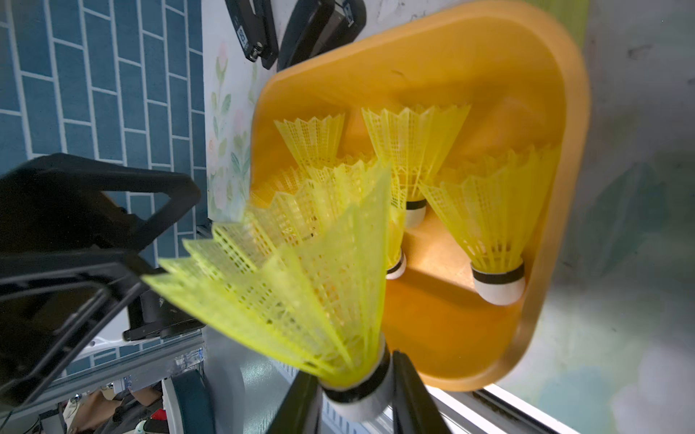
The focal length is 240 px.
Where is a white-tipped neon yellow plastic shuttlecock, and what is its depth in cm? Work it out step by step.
Pixel: (312, 137)
Edges: (309, 119), (314, 166)
Size in pixels = √((314 - 309)² + (166 - 119)²) = 47 px
Physical size ≈ 3.9 cm
Distance from the camera = focal length × physical size / size in pixels = 240 × 3.9 / 47 = 19.9 cm
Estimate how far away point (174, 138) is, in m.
0.591
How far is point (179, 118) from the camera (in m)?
0.591
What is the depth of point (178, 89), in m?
0.577
